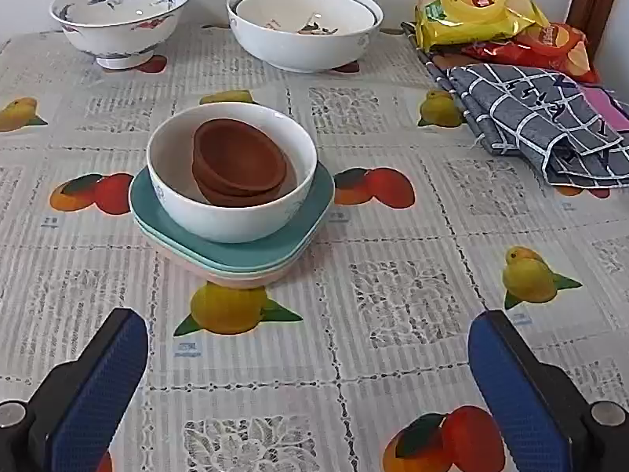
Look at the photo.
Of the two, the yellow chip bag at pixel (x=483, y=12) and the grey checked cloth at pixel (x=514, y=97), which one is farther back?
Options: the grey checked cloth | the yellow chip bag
the yellow chip bag

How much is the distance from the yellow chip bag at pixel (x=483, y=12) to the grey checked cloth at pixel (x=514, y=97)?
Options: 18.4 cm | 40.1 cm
18.4 cm

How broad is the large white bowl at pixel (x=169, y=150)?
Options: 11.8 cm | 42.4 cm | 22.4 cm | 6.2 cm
11.8 cm

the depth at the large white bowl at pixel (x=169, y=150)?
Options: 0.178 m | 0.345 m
0.345 m

